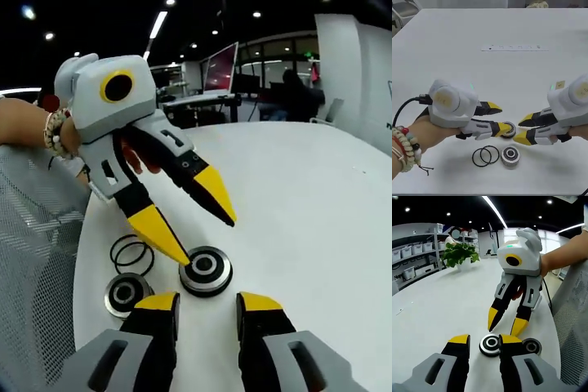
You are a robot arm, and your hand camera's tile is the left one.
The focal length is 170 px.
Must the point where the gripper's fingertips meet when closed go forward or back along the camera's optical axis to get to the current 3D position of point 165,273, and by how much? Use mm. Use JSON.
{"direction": "forward", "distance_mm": 21}

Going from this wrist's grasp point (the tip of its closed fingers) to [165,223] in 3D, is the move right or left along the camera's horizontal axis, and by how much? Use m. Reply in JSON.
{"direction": "left", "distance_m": 0.033}

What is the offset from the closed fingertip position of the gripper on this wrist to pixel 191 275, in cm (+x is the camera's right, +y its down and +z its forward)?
(-1.7, -1.1, -0.1)

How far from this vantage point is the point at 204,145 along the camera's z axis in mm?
399

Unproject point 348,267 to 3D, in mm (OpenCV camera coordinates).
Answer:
(153, 70, 112)

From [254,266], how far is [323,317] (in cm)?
8.2

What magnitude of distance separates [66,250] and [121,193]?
0.16 metres

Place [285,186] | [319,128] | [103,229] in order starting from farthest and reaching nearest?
[319,128]
[285,186]
[103,229]

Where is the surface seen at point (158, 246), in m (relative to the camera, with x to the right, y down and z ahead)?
(-0.025, 0.033, 0.109)

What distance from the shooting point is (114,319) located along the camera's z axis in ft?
0.35

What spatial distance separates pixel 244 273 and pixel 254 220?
0.223 ft

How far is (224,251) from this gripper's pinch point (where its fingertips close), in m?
0.04

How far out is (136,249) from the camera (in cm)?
16.7

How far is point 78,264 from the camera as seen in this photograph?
152mm

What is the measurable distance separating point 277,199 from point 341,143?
51.8cm

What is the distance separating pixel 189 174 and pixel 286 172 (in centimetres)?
21.5

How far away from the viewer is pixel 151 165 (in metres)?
0.16

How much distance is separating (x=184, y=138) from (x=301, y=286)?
16.4 centimetres

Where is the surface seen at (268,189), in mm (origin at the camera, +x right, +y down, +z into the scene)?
(103, -11, 232)

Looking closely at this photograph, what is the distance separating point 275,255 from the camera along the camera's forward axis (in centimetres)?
14.4

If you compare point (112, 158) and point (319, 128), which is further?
point (319, 128)

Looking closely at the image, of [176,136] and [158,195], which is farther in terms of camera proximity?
[158,195]

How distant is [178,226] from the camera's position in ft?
0.62

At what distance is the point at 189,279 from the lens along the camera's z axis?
4.60 inches

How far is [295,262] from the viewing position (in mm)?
134

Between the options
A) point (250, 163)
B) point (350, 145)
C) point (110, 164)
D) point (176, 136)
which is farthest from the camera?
point (350, 145)

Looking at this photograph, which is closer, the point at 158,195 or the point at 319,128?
the point at 158,195
